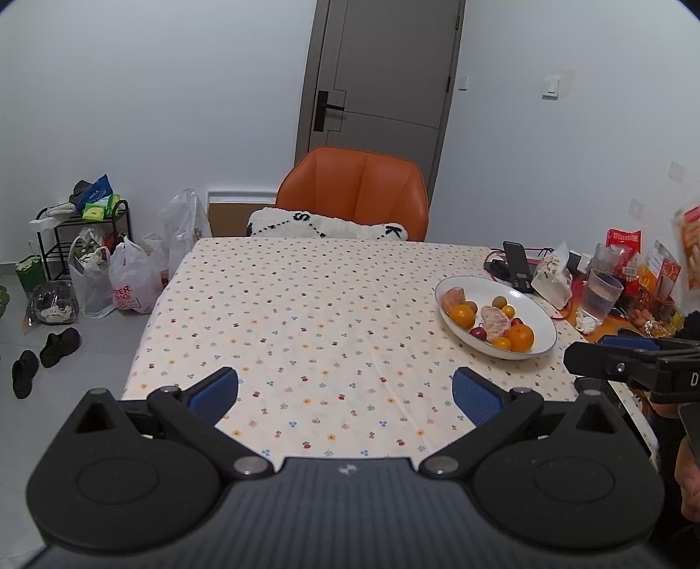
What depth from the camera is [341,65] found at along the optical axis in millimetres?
1476

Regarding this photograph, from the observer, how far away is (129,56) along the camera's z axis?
3.691 ft

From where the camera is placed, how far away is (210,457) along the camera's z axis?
2.39 inches

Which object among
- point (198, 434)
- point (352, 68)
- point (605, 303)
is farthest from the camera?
point (352, 68)

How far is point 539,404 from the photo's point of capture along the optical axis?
0.079 meters

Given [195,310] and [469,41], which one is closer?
[195,310]

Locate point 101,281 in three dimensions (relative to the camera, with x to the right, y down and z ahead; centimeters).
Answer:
(-123.4, -5.6, 129.6)

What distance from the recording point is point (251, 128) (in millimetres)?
1571

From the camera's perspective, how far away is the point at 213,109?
4.783 feet

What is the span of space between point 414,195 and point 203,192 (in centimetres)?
129.5

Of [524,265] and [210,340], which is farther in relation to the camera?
[524,265]

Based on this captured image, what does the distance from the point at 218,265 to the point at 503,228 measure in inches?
50.98

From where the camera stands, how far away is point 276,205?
98.2 centimetres

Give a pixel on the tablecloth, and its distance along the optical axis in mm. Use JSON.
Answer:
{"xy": [306, 307], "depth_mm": 466}

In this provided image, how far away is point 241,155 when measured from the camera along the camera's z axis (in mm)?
1638

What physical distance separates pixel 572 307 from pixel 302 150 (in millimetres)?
1572

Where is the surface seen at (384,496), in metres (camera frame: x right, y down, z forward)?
(0.007, 0.037, 0.050)

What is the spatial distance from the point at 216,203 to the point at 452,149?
1.398 meters
